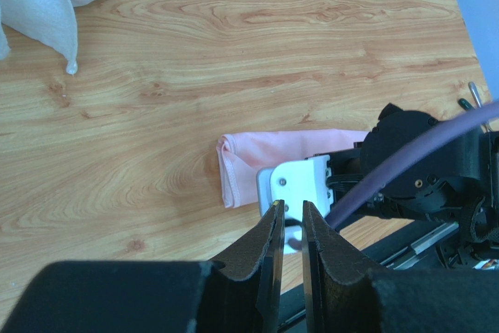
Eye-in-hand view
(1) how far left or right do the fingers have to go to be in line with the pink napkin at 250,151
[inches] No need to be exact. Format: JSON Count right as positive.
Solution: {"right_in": -2}
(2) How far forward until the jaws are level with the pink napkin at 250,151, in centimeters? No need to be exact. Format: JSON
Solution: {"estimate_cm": 18}
